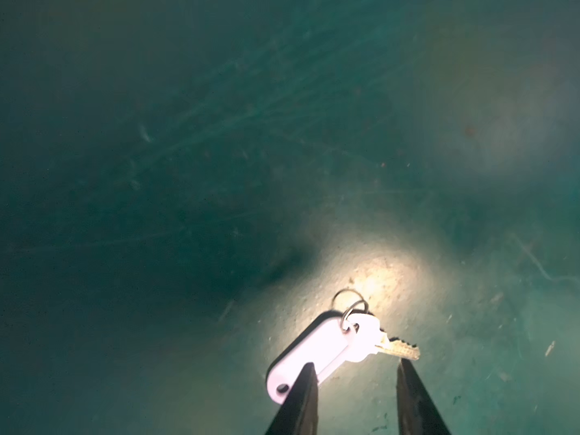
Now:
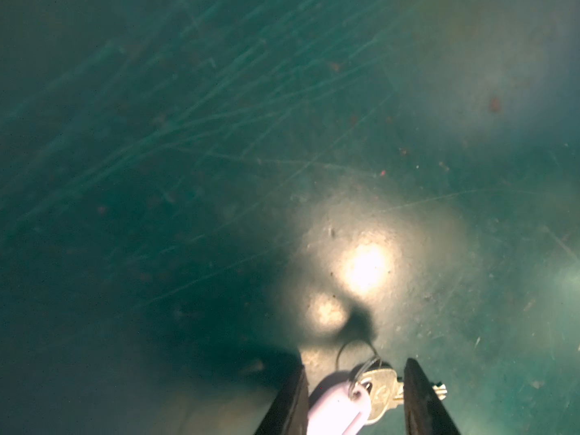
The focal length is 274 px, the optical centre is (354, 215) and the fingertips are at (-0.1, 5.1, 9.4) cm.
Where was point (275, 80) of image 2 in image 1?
[319, 94]
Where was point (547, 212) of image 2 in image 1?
[514, 221]
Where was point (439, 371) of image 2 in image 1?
[415, 335]
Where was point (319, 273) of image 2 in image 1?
[331, 228]
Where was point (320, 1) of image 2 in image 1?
[352, 50]
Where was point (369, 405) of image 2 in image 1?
[355, 341]
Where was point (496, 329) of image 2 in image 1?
[466, 311]
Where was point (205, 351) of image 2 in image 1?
[246, 264]
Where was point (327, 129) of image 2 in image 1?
[347, 128]
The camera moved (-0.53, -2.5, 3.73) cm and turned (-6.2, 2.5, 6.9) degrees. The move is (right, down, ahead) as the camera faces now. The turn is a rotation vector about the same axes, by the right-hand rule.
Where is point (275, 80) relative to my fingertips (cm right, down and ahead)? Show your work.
Same point in image 1: (319, 94)
Lens distortion: small, but non-square pixels can throw off triangulation
Estimated depth ≈ 7.5 cm
Right of the camera ≈ -2.2 cm
Down from the camera ≈ -3.5 cm
Offset = (right, down, depth) − fingertips = (-2.2, -3.5, 7.5) − (-0.1, 5.1, 9.4) = (-2.1, -8.6, -1.9) cm
Between the fingers? no
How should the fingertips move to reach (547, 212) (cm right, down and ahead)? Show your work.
Same point in image 1: (514, 221)
Lens distortion: small
Corrected for the turn = (514, 221) rotated by (6.2, -2.5, -6.9) degrees = (497, 173)
Disparity in x = 497 − 547 = -50 px
Pixels from centre = 497 − 354 = 143 px
Depth = (focal length × move right − pixels from centre × move ahead) / disparity = (274 × (-0.53) − 143 × 3.73) / (-50) = (-145.22 − 533.39) / (-50) = -678.61 / (-50) = 13.6 cm
Right of the camera = (x − centre x) × depth / focal length = (547 − 354) × 13.6 / 274 = 9.6 cm
Down from the camera = (y − centre y) × depth / focal length = (212 − 215) × 13.6 / 274 = -0.1 cm
Offset = (right, down, depth) − fingertips = (9.6, -0.1, 13.6) − (-0.1, 5.1, 9.4) = (9.7, -5.2, 4.2) cm
Between the fingers? no
